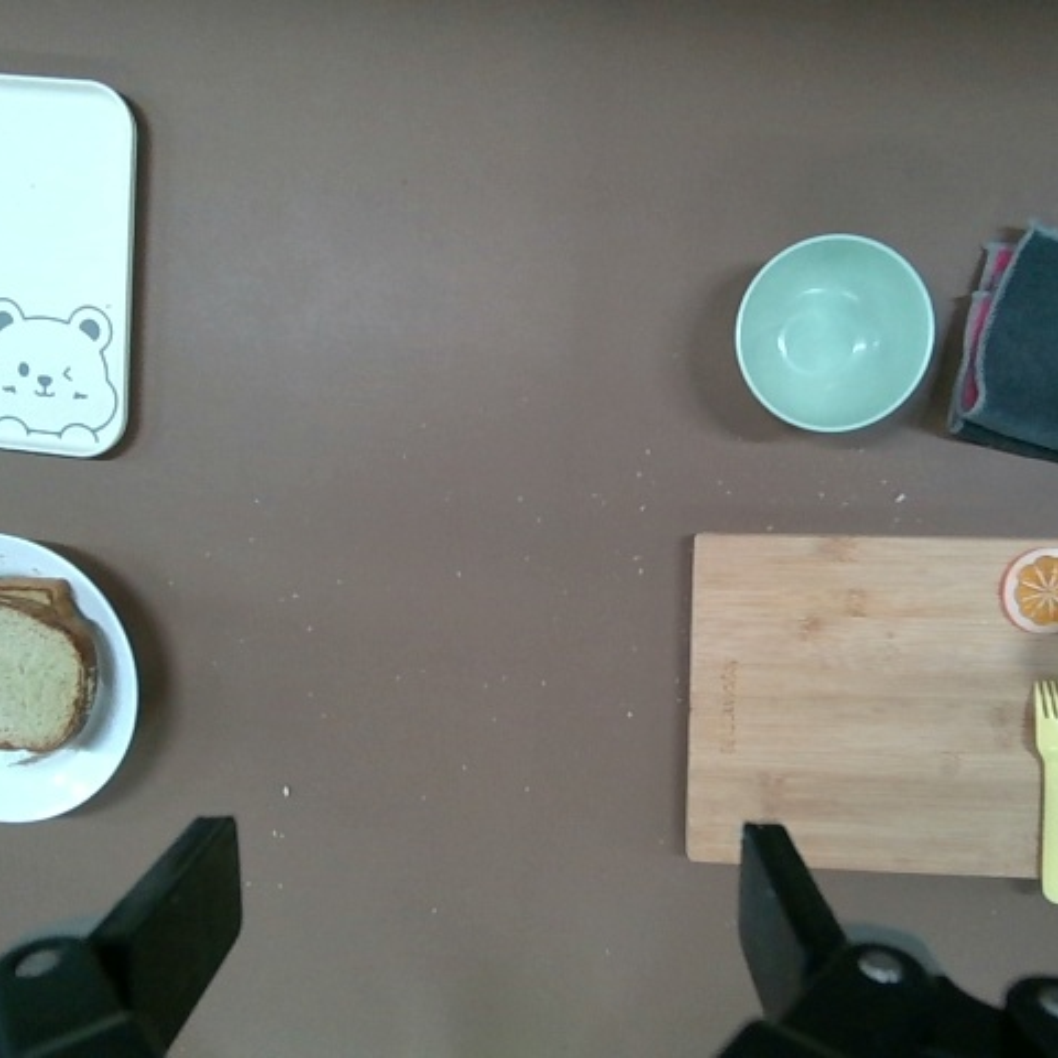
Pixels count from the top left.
Hmm, which would you say is smaller in real life, the pale green bowl at (836, 325) or the slice? The slice
Down or up: in the picture, where is the slice compared with the pale green bowl at (836, 325)? Down
The slice stays where it is. Does the bamboo cutting board at (865, 673) need to be moved left or right to reach it? Right
